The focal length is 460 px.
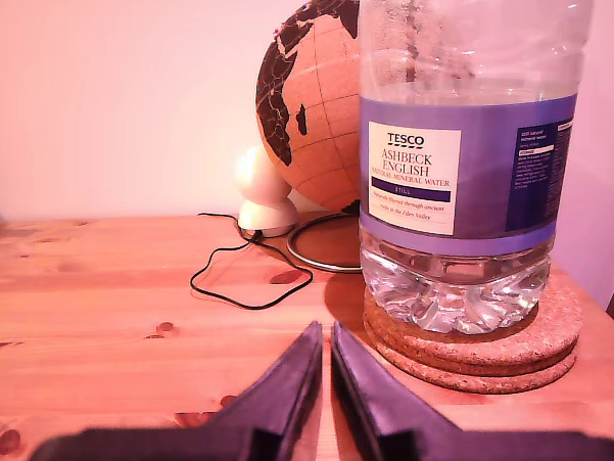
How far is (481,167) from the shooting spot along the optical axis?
0.975ft

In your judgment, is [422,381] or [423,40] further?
[422,381]

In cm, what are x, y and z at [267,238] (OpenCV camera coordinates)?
(-5.5, 1.1, 64.5)

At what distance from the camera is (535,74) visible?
28.0 centimetres

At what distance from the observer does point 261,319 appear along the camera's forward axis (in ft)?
1.509

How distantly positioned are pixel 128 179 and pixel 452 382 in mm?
582

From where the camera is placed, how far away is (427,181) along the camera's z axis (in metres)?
0.311

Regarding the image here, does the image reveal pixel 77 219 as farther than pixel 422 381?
Yes

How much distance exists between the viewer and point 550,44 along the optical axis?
0.904 feet

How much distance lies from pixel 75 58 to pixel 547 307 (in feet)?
2.199

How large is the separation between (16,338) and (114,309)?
0.292ft

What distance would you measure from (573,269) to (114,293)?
2.185ft

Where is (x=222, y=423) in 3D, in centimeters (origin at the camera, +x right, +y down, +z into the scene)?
(-1.4, 3.3, 7.9)

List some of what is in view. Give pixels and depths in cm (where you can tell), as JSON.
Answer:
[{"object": "globe", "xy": [310, 99], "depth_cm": 44.9}, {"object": "big water bottle", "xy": [459, 153]}, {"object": "loose black cable", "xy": [244, 283]}]

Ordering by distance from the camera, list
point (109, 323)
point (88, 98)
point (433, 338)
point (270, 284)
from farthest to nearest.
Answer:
point (88, 98), point (270, 284), point (109, 323), point (433, 338)

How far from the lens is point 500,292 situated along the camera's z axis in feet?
1.113

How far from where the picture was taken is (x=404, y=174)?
1.054ft

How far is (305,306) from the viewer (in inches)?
18.80
